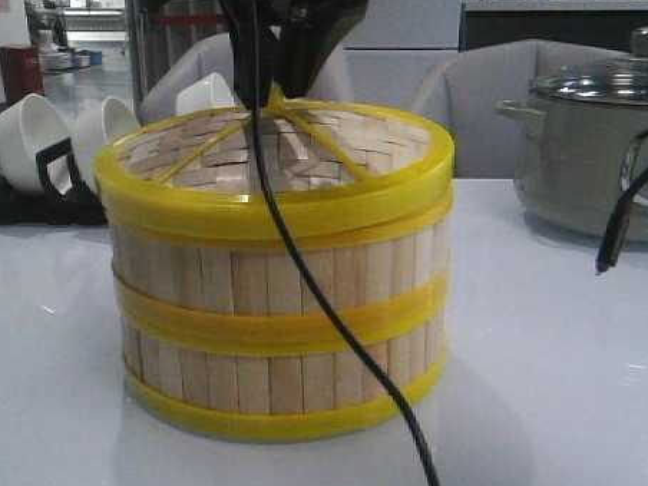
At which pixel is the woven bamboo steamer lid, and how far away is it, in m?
(343, 172), 0.373 m
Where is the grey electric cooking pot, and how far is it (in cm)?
(589, 131), 65.9 cm
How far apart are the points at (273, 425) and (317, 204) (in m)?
0.13
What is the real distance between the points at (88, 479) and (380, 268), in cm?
19.3
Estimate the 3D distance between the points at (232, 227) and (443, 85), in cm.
83.7
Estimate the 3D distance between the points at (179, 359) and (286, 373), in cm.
6.2
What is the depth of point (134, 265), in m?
0.40
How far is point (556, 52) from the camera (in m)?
1.11
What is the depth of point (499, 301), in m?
0.58
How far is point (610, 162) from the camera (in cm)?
65.4
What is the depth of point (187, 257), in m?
0.37
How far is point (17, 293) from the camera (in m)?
0.61
